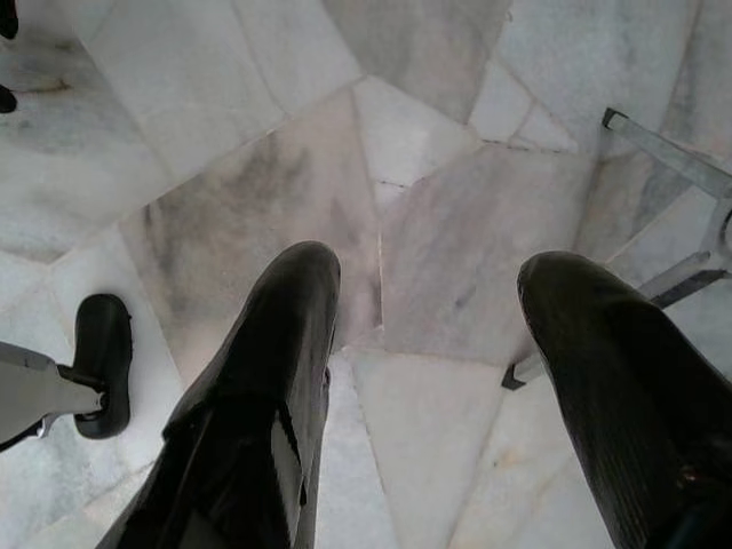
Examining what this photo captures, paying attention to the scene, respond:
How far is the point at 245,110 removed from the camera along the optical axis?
642 mm

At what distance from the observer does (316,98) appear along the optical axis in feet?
2.126

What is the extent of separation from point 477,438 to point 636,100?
546 mm

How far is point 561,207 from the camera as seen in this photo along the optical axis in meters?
0.675

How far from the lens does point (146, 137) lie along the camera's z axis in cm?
63.6

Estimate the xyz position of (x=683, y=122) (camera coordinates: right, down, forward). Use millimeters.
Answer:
(466, -215, 682)

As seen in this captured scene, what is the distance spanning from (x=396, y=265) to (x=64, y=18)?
1.841 ft

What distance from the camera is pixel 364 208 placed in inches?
25.85

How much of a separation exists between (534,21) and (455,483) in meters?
0.677

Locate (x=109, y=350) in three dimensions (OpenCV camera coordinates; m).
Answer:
(-0.328, 0.104, 0.592)

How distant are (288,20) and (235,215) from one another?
28.1 cm

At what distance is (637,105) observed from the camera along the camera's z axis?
0.678m

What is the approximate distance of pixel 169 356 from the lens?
640 mm

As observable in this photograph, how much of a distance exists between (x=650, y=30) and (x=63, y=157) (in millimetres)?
850

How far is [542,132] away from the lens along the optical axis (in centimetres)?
67.1

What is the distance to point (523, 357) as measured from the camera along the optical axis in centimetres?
67.1

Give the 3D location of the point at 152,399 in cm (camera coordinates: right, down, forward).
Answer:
(-29.4, 18.0, 63.9)

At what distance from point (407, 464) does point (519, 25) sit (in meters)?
0.651
